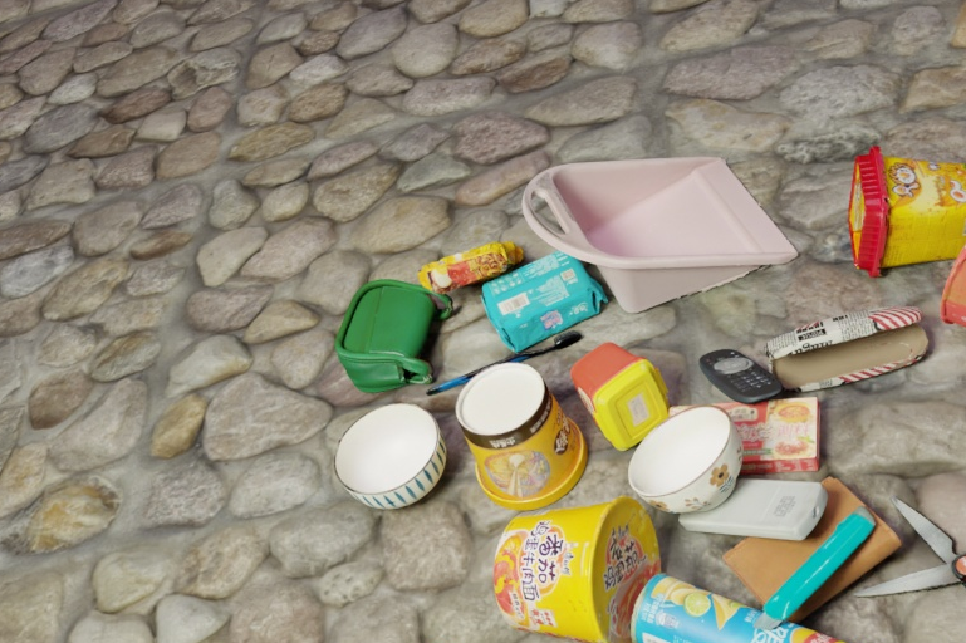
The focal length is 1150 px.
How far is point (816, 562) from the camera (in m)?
0.982
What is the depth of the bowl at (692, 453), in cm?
108.6
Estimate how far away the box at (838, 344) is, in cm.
116.6
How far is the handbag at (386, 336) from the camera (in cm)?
135.1
